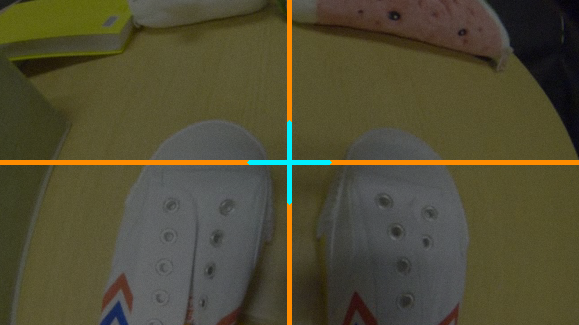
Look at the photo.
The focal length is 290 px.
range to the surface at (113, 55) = 0.277 metres
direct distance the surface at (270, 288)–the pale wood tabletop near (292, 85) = 0.186 metres
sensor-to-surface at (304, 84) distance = 0.248 metres
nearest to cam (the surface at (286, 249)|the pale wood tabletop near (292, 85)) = the surface at (286, 249)
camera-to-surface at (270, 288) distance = 0.147 metres
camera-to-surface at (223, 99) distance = 0.234 metres
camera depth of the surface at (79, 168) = 0.189 metres
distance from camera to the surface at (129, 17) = 0.267 metres
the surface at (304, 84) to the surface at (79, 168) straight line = 0.209 metres
